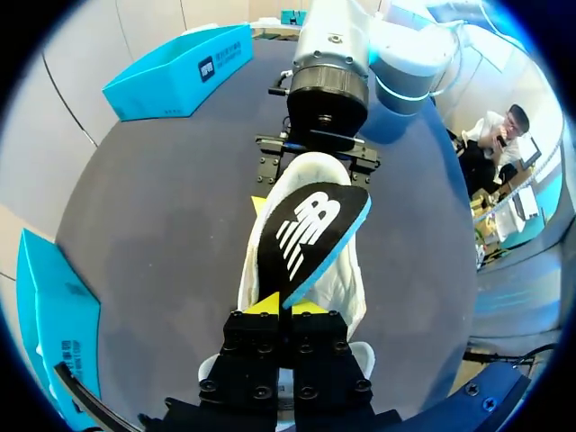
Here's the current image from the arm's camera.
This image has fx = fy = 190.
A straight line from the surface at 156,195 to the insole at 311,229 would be 274 millimeters long.
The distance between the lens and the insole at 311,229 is 106 millimeters.
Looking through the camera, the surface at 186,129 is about 313 millimeters away.
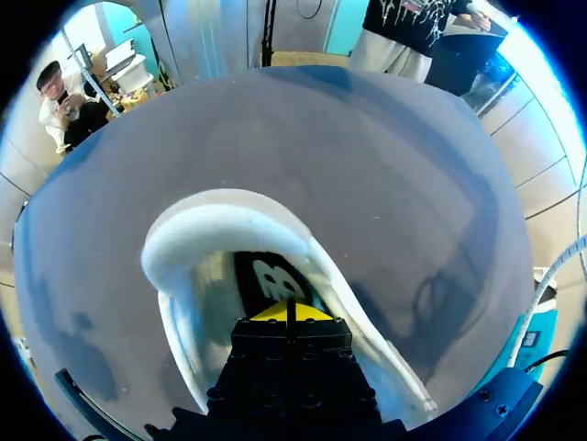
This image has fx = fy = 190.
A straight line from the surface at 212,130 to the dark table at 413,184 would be 244 millimeters long.
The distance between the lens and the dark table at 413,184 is 198 millimeters.
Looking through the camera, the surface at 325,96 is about 224 millimeters away.
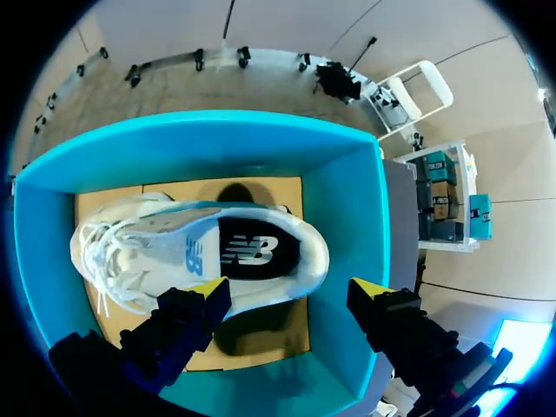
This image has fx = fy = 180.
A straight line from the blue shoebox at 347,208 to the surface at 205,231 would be 121 millimeters long.
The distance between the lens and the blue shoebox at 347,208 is 161 millimeters.
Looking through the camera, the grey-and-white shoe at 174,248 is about 110 millimeters away.
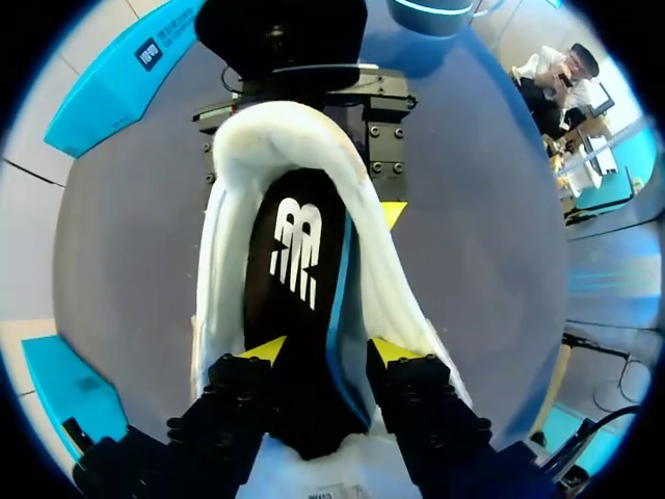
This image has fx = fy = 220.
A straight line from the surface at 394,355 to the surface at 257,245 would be 88 millimeters long.
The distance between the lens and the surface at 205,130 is 100 millimeters.
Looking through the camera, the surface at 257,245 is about 113 millimeters away.
